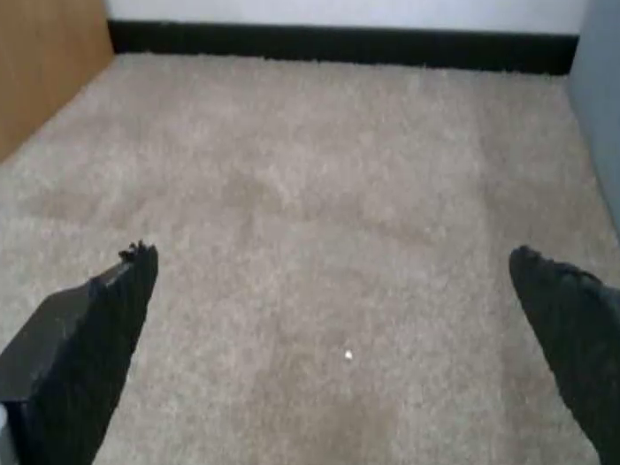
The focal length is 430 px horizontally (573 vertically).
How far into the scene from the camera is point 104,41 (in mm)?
837

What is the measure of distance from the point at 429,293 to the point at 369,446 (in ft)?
0.491

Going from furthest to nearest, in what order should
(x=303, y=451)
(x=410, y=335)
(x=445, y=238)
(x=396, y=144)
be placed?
(x=396, y=144)
(x=445, y=238)
(x=410, y=335)
(x=303, y=451)

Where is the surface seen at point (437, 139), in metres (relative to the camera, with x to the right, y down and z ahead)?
(0.181, -0.099, 0.624)

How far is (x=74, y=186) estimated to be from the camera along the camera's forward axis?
58.3cm

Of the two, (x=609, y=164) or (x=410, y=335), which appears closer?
(x=410, y=335)

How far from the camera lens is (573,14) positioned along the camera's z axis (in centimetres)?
69.2

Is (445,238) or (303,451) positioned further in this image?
(445,238)

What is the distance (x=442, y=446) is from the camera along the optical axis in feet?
1.091

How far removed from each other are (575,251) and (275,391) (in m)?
0.340

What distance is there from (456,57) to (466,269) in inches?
15.75

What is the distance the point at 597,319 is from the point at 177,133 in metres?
0.646

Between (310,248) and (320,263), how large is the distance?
0.024m

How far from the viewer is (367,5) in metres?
0.749

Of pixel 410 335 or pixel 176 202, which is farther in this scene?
pixel 176 202

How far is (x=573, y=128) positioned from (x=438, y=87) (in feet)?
0.663

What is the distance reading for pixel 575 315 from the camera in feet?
0.322

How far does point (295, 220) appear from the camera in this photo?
0.517m

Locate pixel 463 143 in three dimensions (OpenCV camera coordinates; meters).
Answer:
(0.213, -0.092, 0.612)

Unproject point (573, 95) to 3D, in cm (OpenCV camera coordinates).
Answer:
(39.6, -15.4, 66.5)

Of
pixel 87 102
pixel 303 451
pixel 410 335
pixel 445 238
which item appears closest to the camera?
pixel 303 451

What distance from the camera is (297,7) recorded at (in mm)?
775

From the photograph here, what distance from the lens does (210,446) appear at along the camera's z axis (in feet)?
1.109
